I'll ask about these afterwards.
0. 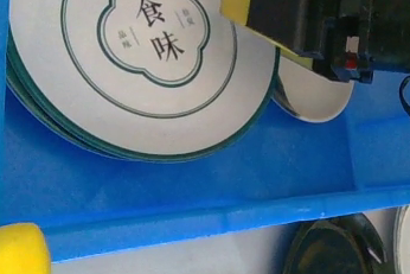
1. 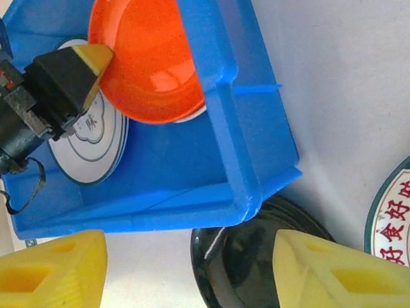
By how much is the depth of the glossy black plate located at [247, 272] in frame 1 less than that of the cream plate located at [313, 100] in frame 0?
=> 5.1 inches
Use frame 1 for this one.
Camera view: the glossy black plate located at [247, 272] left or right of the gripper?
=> Right
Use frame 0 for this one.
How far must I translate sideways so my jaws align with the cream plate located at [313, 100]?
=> 1.3 inches right
